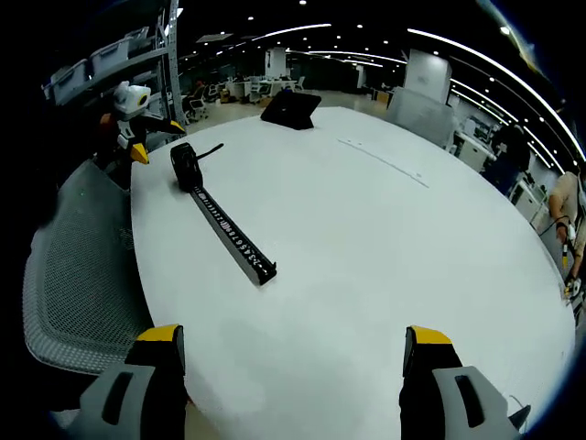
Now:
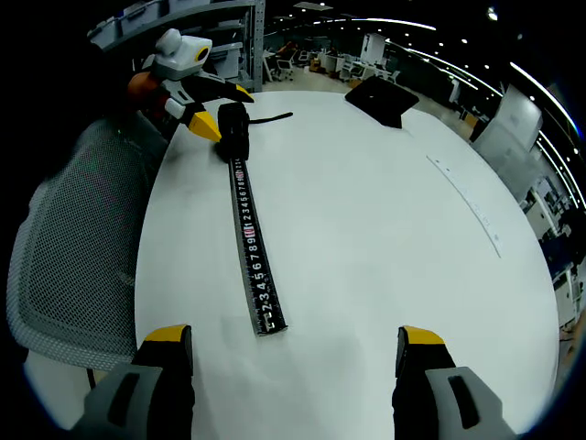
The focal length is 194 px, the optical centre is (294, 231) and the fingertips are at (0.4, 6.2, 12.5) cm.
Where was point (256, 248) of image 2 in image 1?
[246, 246]
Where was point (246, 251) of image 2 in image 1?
[240, 250]
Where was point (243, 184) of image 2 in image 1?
[207, 201]
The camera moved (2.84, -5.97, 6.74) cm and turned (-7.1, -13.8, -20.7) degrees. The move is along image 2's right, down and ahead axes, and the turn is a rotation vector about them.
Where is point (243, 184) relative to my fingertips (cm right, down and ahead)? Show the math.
Match in image 1: (207, 201)
Lens distortion: too large to triangulate
Depth ≈ 24.0 cm
Right of the camera ≈ -6.7 cm
Down from the camera ≈ -6.1 cm
Offset = (right, down, depth) - fingertips = (-6.7, -6.1, 24.0) - (0.4, 6.2, 12.5) = (-7.1, -12.3, 11.5) cm
Is that point where the fingertips would close? no
